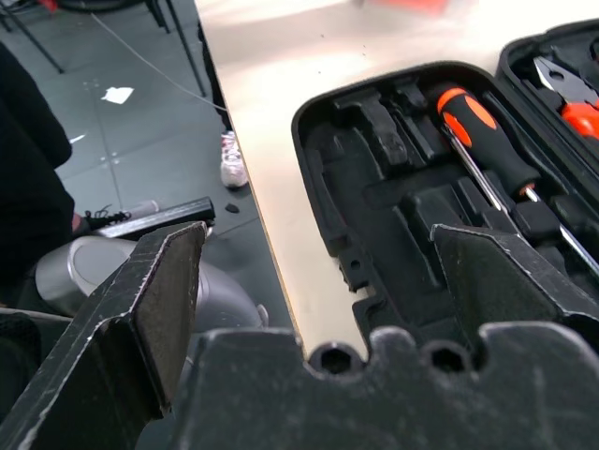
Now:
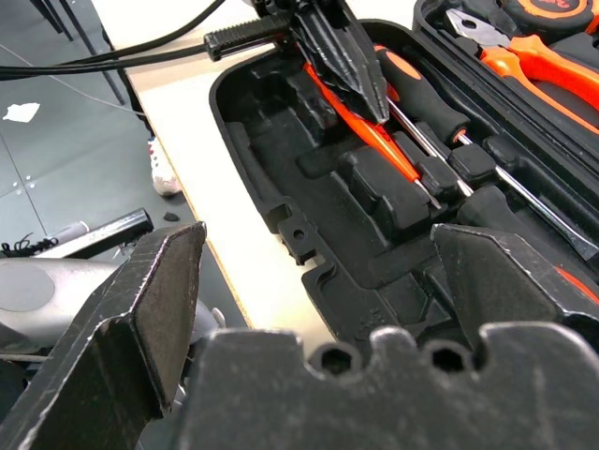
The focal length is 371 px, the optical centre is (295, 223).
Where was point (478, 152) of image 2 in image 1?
[544, 210]
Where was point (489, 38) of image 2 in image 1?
[575, 93]
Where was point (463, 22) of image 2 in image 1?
[551, 72]
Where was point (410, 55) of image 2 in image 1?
[489, 103]
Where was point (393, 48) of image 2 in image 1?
[473, 93]
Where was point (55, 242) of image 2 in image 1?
[128, 216]
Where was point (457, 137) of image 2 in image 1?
[524, 191]
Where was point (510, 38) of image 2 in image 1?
[598, 94]
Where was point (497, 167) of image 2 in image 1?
[561, 226]
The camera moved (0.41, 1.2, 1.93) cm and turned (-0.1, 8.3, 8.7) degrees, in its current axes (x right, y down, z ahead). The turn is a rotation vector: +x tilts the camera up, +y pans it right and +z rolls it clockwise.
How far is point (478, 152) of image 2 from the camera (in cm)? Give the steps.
Same point in image 1: (544, 210)
Lens distortion: small
Without the rotation = (544, 210) rotated by (0.1, -8.3, -8.7) degrees = (468, 180)
Disparity in y = 180 - 152 = 28 px
Pixels from centre = 180 - 223 = -43 px
Depth = (focal length * move down - pixels from centre * move ahead) / disparity = (371 * 1.2 - (-43) * 1.93) / 28 = (445.2 - (-82.99)) / 28 = 528.19 / 28 = 18.9 cm
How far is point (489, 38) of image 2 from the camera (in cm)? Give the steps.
Same point in image 1: (575, 93)
Lens distortion: small
Without the rotation = (575, 93) rotated by (0.1, -8.3, -8.7) degrees = (479, 70)
Disparity in y = 70 - 38 = 32 px
Pixels from centre = 70 - 223 = -153 px
Depth = (focal length * move down - pixels from centre * move ahead) / disparity = (371 * 1.2 - (-153) * 1.93) / 32 = (445.2 - (-295.29)) / 32 = 740.49 / 32 = 23.1 cm
